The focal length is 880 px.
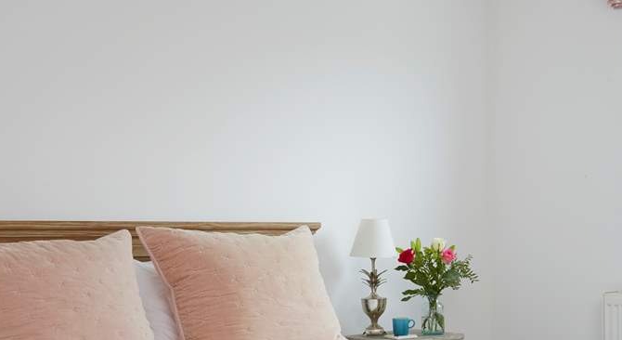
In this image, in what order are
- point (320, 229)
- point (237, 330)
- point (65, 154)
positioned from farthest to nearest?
point (320, 229)
point (65, 154)
point (237, 330)

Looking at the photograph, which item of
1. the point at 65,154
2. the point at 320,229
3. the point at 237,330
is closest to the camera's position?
the point at 237,330

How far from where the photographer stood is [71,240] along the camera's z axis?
2.80m

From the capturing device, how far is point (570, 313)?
12.5 ft

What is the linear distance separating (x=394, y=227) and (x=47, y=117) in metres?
1.56

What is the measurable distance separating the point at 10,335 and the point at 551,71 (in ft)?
8.74

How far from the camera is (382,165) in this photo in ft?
12.5

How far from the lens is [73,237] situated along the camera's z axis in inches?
114

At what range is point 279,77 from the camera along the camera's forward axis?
352cm

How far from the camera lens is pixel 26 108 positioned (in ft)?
9.61

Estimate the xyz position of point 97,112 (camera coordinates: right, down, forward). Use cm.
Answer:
(-72, -19, 306)

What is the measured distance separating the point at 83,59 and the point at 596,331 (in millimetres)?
2331

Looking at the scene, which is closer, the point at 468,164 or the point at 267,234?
the point at 267,234

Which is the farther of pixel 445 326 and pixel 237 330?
pixel 445 326

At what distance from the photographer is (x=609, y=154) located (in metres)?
3.68

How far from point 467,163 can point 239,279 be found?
182 cm

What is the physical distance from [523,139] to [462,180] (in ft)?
1.11

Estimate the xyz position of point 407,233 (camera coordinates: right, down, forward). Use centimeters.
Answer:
(43, 28, 388)

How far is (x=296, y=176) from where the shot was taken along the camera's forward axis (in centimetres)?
355

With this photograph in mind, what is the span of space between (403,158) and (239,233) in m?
0.98

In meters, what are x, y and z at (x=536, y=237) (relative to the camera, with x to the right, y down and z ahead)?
(1.03, 0.31, 3.97)

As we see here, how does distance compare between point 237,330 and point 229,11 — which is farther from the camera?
point 229,11

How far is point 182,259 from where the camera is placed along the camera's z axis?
2646mm
